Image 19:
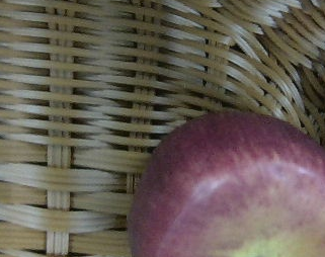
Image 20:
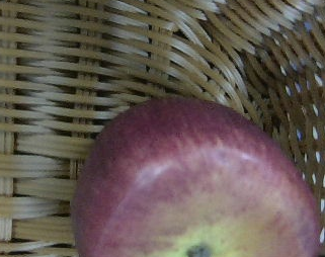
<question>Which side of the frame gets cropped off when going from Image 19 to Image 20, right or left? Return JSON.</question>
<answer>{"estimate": "left"}</answer>
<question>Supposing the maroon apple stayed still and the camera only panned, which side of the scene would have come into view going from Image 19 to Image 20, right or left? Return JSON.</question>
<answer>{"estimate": "right"}</answer>
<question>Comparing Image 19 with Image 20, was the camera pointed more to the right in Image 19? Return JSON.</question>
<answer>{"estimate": "no"}</answer>
